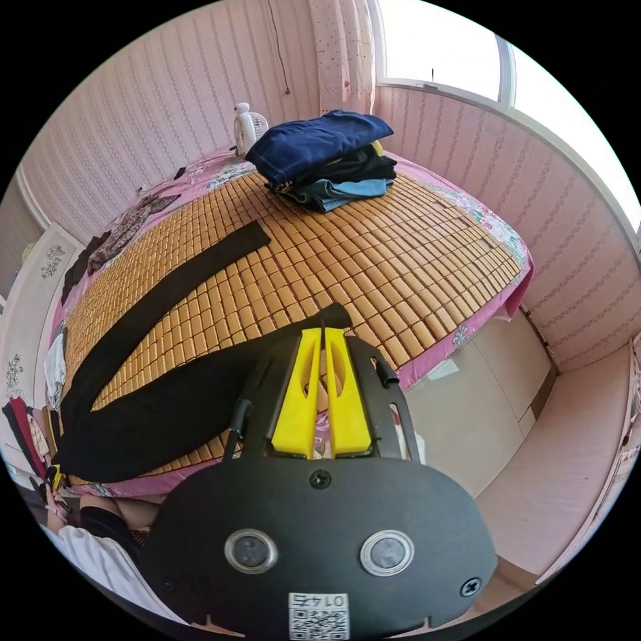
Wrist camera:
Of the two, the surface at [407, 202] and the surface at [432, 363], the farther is the surface at [407, 202].
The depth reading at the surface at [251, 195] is 44.4 centimetres.
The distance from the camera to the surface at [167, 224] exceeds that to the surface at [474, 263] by 20.0 centimetres.
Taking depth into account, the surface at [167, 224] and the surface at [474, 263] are 84.0 centimetres apart.
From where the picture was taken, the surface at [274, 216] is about 37.7 centimetres away.
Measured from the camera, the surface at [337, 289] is 26.9 centimetres away.
